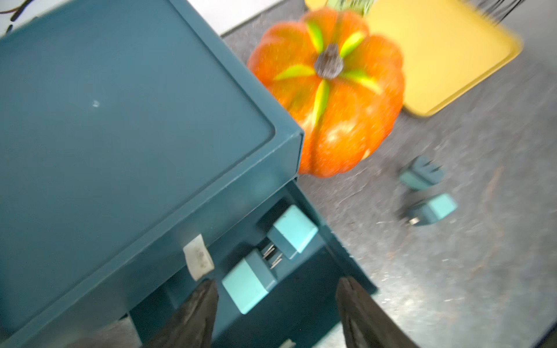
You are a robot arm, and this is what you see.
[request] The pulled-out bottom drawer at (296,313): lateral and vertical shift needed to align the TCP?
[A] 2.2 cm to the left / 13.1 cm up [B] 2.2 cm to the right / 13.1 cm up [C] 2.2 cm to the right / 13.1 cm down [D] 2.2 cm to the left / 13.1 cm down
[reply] C
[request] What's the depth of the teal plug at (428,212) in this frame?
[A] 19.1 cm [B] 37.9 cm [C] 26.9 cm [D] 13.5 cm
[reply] C
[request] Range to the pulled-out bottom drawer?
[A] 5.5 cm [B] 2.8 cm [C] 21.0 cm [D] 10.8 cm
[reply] C
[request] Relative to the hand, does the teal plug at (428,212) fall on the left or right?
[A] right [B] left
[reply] A
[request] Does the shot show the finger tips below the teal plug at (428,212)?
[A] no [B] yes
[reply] B
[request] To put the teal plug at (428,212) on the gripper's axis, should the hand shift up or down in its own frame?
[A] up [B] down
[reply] B
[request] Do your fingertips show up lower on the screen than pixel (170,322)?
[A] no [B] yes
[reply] A
